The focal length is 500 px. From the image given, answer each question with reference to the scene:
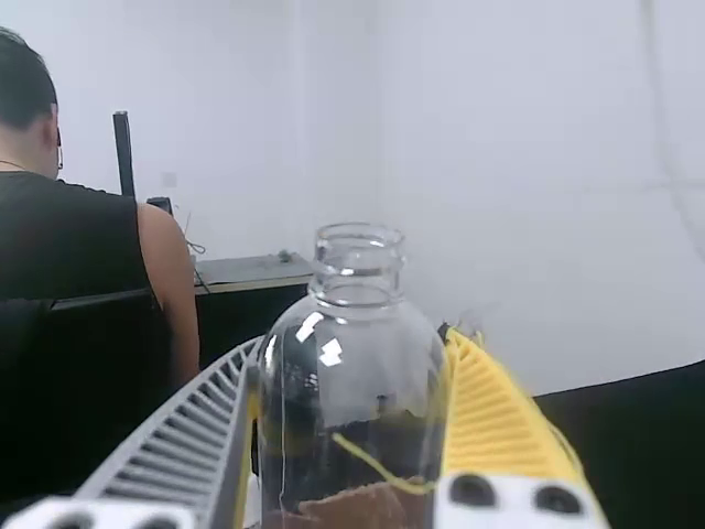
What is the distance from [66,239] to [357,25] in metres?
1.073

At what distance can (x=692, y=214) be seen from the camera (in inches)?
26.38

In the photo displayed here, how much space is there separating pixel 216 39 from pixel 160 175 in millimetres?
502

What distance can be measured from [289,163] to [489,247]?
95.5cm

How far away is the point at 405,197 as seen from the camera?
1.313 meters

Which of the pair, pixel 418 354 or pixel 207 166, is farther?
pixel 207 166

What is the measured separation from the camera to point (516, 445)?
8.9cm

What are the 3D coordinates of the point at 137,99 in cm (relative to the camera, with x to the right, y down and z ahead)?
(-68.6, -53.5, 169.8)

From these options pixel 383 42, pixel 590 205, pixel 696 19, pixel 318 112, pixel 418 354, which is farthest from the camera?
pixel 318 112

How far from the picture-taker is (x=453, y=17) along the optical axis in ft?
3.440

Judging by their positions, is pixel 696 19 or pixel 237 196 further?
pixel 237 196

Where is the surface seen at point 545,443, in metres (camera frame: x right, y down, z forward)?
(0.036, 0.032, 0.088)

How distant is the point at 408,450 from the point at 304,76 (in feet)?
5.828

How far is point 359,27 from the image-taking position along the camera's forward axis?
1408 mm

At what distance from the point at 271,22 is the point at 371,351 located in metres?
1.832

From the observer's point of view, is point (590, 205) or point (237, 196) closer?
point (590, 205)

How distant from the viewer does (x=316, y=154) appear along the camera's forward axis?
1735mm

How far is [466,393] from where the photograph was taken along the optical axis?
104mm

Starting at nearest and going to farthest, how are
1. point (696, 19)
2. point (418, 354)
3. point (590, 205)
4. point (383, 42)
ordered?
point (418, 354) → point (696, 19) → point (590, 205) → point (383, 42)

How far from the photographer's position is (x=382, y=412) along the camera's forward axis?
0.357ft

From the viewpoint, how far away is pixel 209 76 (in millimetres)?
1722

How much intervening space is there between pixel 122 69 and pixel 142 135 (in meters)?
0.218

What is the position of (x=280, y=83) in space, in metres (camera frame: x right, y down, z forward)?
(-0.210, -0.612, 1.756)
